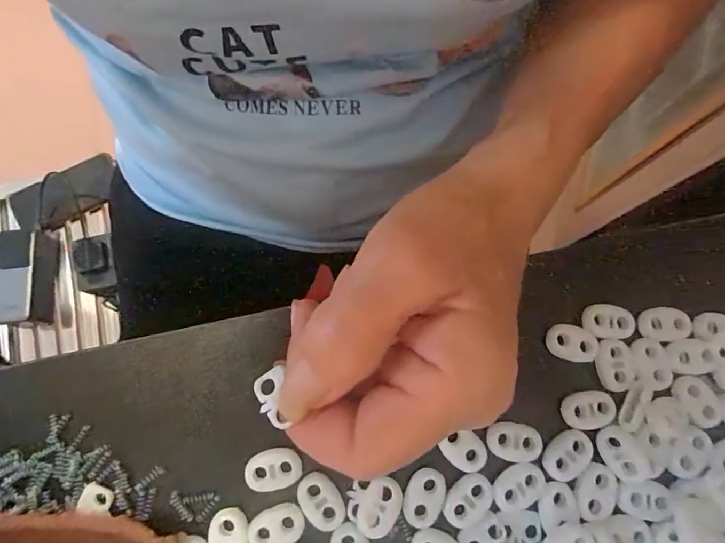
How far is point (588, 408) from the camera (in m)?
0.177
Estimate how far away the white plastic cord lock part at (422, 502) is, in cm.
16.9
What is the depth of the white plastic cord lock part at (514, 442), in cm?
17.4
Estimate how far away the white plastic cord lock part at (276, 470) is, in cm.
17.1
